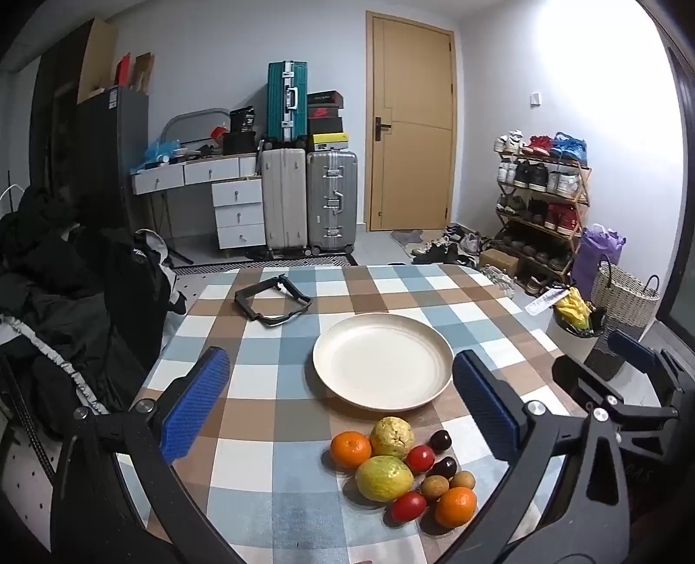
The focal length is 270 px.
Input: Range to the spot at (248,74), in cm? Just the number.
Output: 173.8
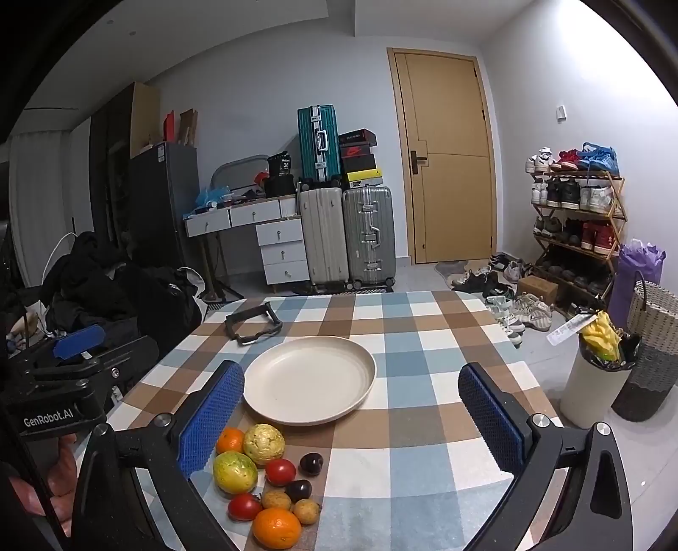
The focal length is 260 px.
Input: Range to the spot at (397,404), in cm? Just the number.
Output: 31.9
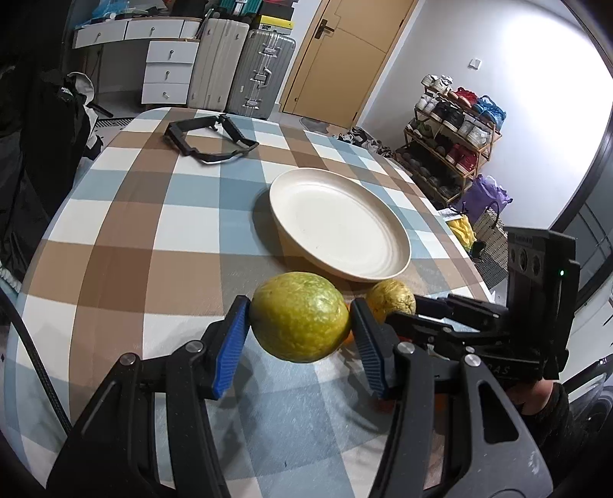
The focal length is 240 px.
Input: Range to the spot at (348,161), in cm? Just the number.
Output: 49.7
